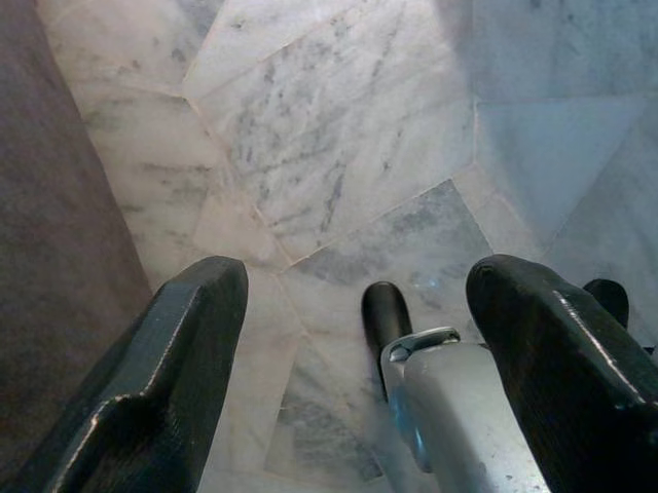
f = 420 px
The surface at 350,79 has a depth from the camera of 658 millimeters.
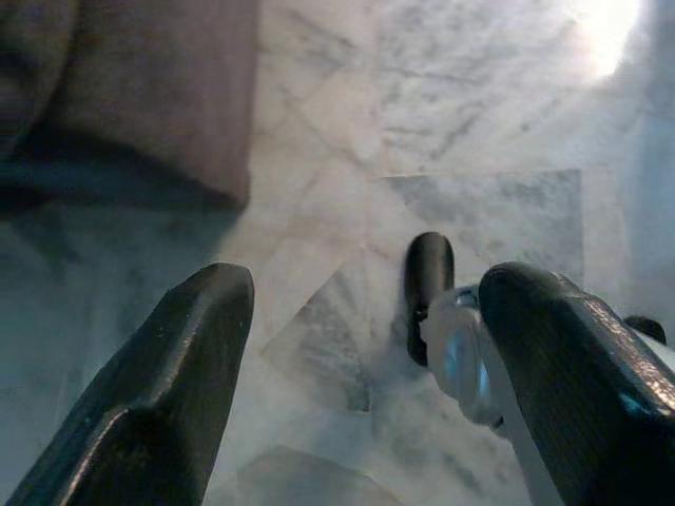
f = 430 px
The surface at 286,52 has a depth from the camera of 659 millimeters.
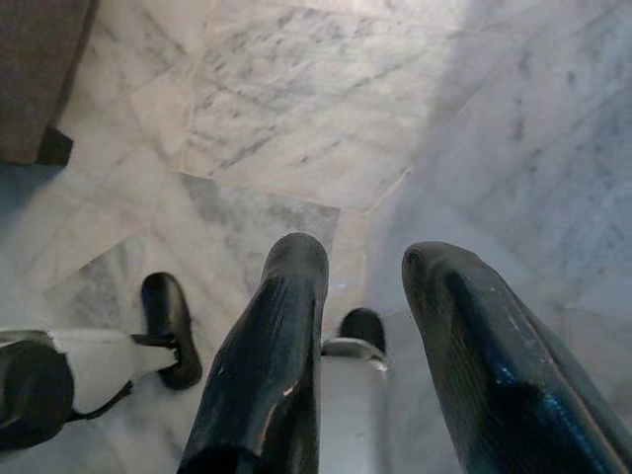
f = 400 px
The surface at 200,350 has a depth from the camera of 661 millimeters.
